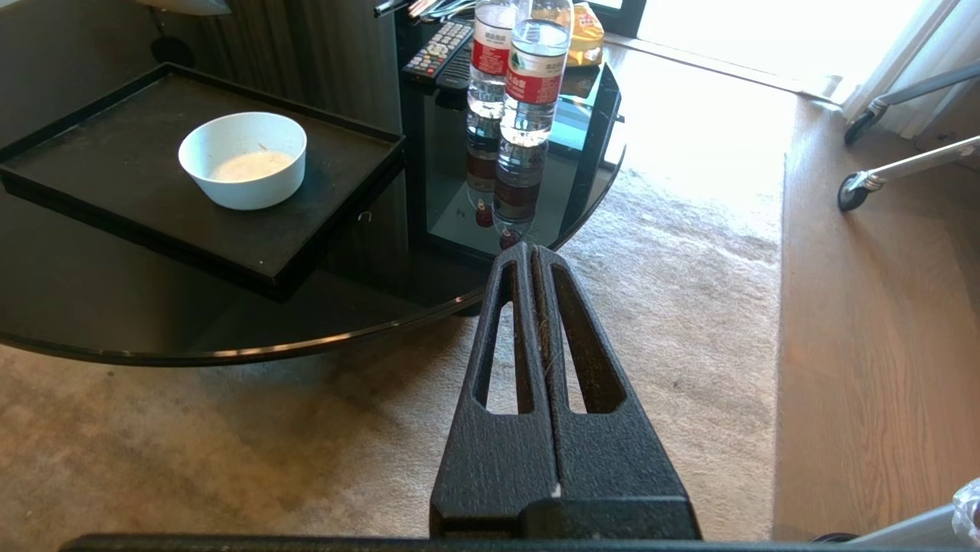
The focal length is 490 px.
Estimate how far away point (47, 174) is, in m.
0.506
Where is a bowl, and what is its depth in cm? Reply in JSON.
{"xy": [243, 152], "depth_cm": 54.2}
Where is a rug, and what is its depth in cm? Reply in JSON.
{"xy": [291, 445], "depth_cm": 77.8}
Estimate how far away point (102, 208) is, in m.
0.467
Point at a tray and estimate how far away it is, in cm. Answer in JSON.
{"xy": [93, 167], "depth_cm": 51.8}
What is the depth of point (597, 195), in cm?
55.4
